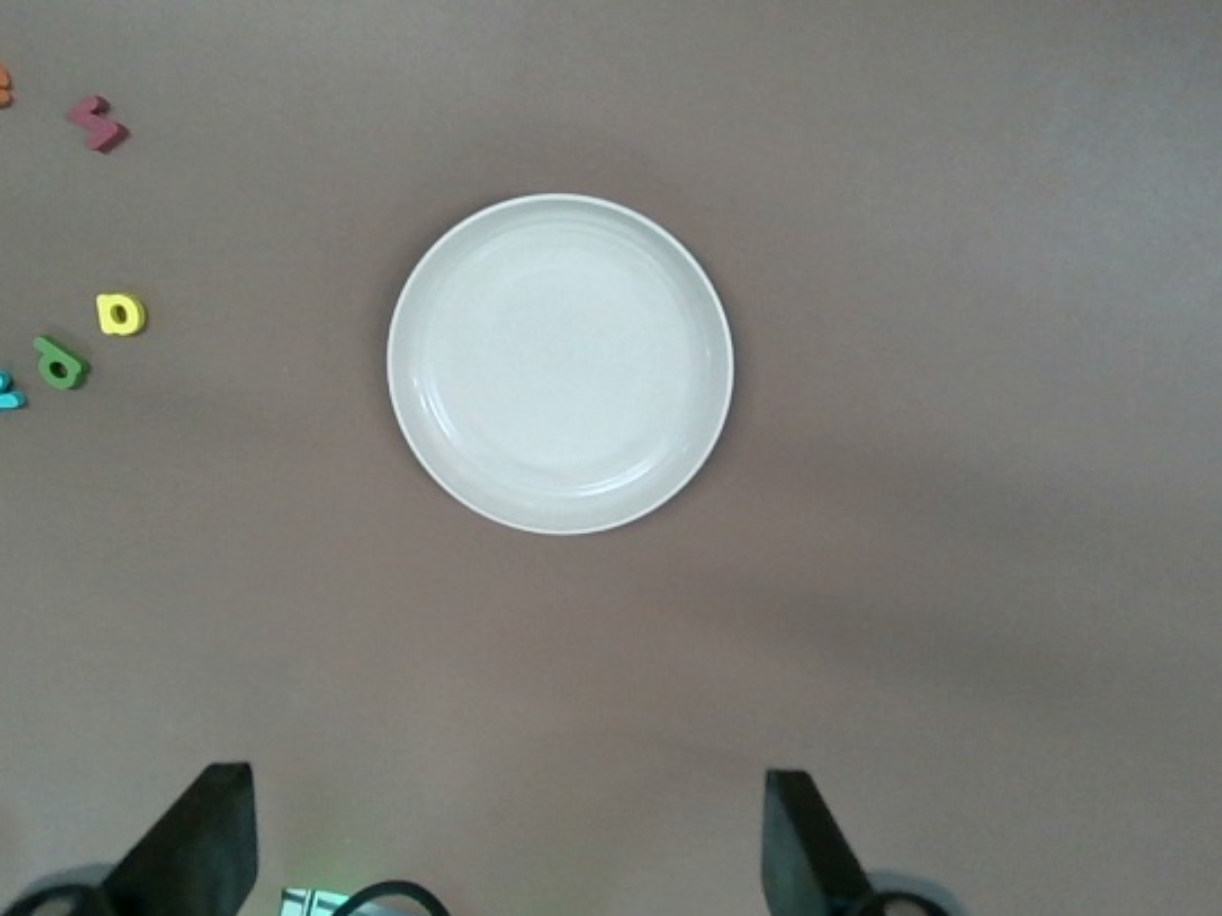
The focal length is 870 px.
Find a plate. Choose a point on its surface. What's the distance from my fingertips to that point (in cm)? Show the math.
Where the fingertips would meet: at (517, 788), depth: about 16.4 cm
Plate: at (561, 354), depth: about 51.6 cm
Forward = object depth - fingertip depth = 51.6 - 16.4 = 35.2 cm
Right of the fingertips: about 0.3 cm
Down from the fingertips: about -12.9 cm
Total distance = sqrt(forward^2 + right^2 + down^2) = sqrt(35.2^2 + 0.3^2 + (-12.9)^2) = 37.5 cm
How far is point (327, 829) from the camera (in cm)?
64.5
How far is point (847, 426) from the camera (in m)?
0.522
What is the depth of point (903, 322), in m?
0.500
